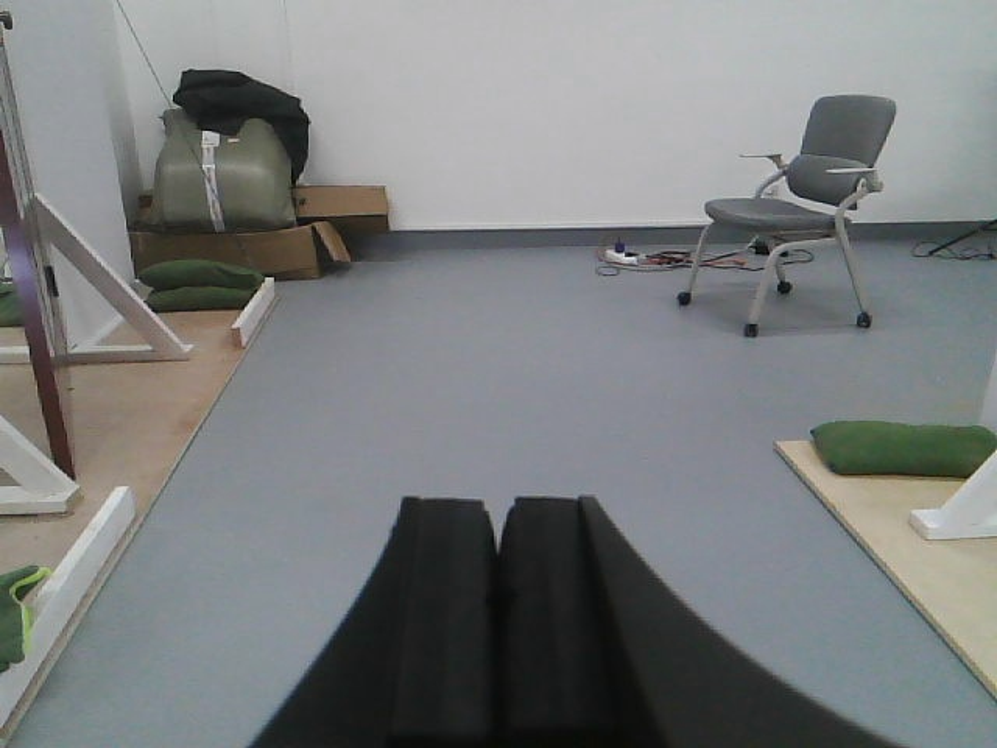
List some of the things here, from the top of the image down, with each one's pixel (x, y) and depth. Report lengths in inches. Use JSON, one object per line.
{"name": "black jacket", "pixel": [221, 102], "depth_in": 138.0}
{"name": "gray office chair", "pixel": [843, 139], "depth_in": 115.1}
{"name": "brown cardboard box", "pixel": [290, 253], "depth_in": 137.3}
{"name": "white power strip", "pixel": [612, 256], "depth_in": 153.1}
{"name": "green sandbag", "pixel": [173, 275], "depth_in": 119.6}
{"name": "green sandbag", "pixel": [187, 298], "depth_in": 119.7}
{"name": "white wooden frame", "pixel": [161, 343], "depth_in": 100.6}
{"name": "plywood board", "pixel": [133, 423], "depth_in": 84.3}
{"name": "green sandbag", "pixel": [848, 448], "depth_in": 74.3}
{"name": "white wooden frame", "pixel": [41, 488], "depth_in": 67.7}
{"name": "white wooden frame", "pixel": [971, 511], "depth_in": 62.6}
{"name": "plywood board", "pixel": [952, 583], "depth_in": 58.7}
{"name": "green cloth", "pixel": [16, 619], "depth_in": 47.2}

